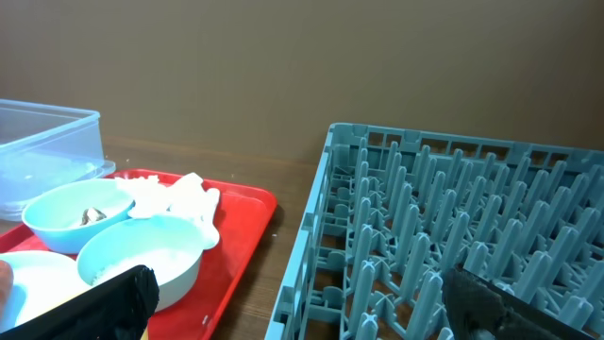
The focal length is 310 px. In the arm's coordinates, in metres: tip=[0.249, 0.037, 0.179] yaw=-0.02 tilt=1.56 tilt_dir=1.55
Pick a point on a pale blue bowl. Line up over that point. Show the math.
Pale blue bowl: at (53, 212)
Spot straight below the gripper: below the image
Offset right in the image ≈ -0.304 m
Offset up in the image ≈ 0.252 m
Image right, in the arm's axes = (cos(yaw), sin(yaw)) = (cos(-0.02), sin(-0.02)) = (1.000, -0.020)
Image up, in the arm's axes = (-sin(yaw), cos(yaw)) = (0.020, 1.000)
Move = offset right · image right + offset up · image up = -0.304 · (1.000, -0.020) + 0.252 · (0.020, 1.000) = (-0.299, 0.258) m
Target = tip + move = (0.249, 0.037) + (-0.299, 0.258) = (-0.050, 0.295) m
Distance to move = √((-0.299)² + 0.258²) = 0.395 m
Lined up before moving (within 0.02 m)? 0.395 ≥ 0.02, so no
